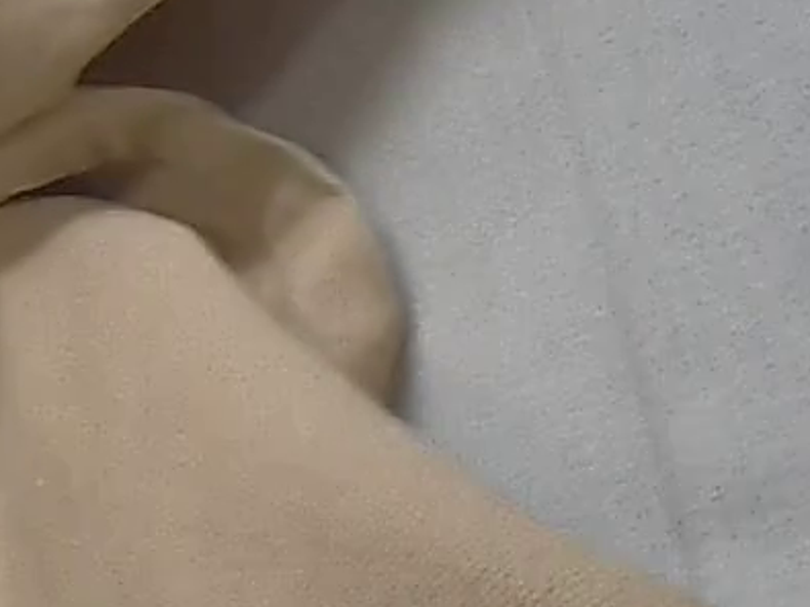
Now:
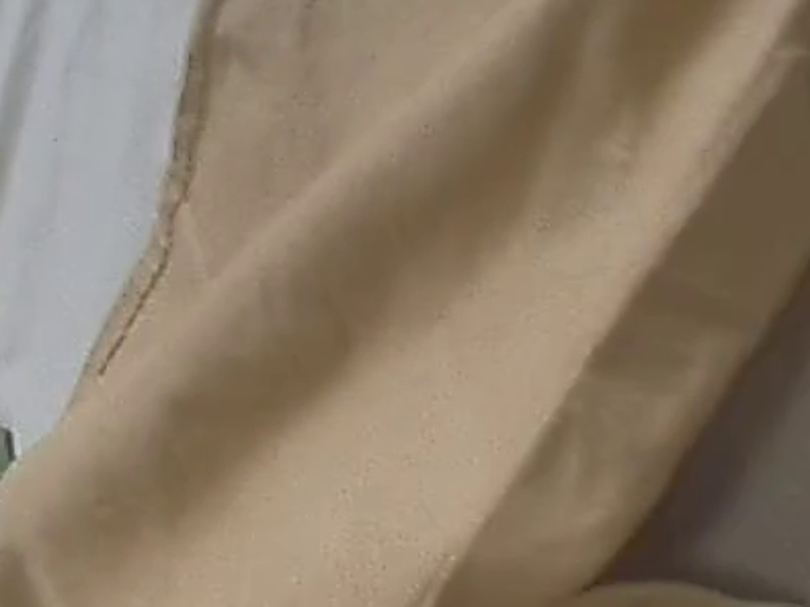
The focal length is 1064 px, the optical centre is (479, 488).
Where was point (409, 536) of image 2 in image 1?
out of view
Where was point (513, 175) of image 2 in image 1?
out of view
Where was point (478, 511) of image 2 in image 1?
out of view
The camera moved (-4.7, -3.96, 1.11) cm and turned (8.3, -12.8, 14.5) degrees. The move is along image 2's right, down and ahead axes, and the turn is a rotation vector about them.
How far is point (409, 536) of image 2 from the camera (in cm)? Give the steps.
Match in image 1: out of view, so can't triangulate
Estimated depth ≈ 15.8 cm
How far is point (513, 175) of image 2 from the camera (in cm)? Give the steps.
Match in image 1: out of view, so can't triangulate
Estimated depth ≈ 16.2 cm
